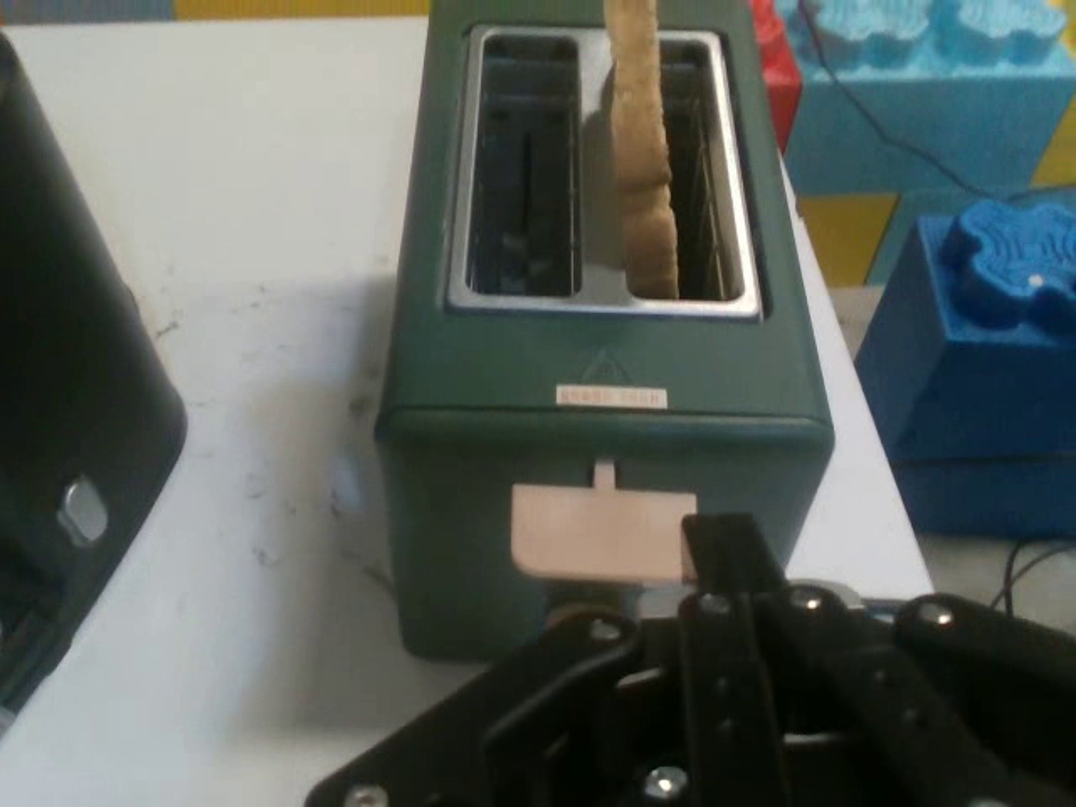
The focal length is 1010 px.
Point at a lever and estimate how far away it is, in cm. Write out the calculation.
Location: (604, 532)
Edges: (600, 582), (606, 463)
Size in pixels = sqrt((606 - 600)^2 + (582 - 463)^2) = 119 px
Physical size: about 3.4 cm
Depth = focal length * physical size / size in pixels = 1010 * 3.4 / 119 = 28.9 cm
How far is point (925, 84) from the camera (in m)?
1.06
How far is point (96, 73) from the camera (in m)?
0.61
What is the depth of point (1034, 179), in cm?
116.3
